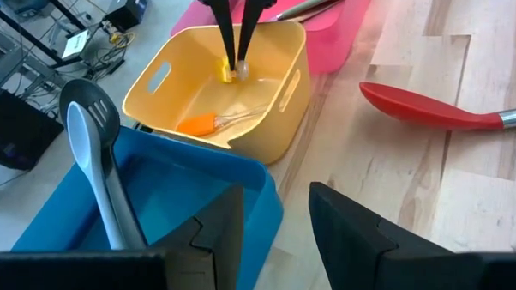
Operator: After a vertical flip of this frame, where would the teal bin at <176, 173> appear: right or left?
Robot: left
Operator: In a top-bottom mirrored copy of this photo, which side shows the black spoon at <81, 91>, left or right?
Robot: left
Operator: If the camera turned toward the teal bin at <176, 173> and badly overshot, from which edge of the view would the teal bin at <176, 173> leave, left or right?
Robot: right
